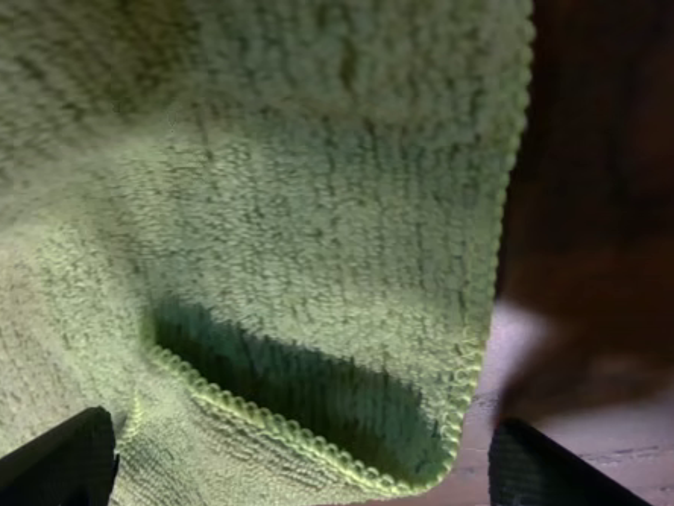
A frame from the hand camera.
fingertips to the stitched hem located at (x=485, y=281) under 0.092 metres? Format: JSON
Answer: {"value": true}
